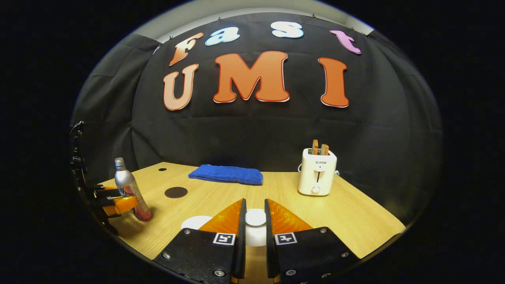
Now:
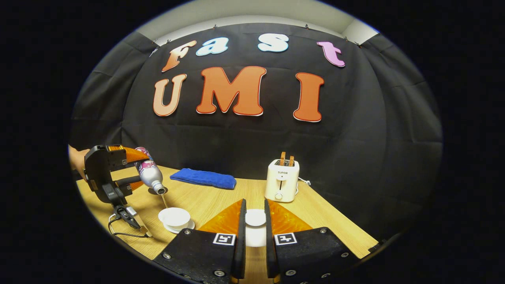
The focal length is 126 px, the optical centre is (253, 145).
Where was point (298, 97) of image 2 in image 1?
[324, 81]
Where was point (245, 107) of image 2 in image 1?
[269, 92]
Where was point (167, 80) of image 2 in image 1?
[176, 73]
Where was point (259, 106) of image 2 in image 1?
[285, 91]
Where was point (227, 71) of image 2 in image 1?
[244, 57]
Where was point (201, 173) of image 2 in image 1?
[224, 169]
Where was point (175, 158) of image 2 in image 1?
[193, 154]
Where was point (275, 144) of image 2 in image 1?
[303, 132]
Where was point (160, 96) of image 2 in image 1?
[170, 89]
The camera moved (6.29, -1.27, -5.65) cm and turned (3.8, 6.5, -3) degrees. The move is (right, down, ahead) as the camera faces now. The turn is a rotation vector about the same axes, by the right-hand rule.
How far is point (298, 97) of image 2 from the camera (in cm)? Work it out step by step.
In image 1: (324, 81)
Lens distortion: too large to triangulate
Estimated depth ~ 55.0 cm
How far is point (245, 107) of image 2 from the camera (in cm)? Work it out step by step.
In image 1: (269, 92)
Lens distortion: too large to triangulate
Estimated depth ~ 59.8 cm
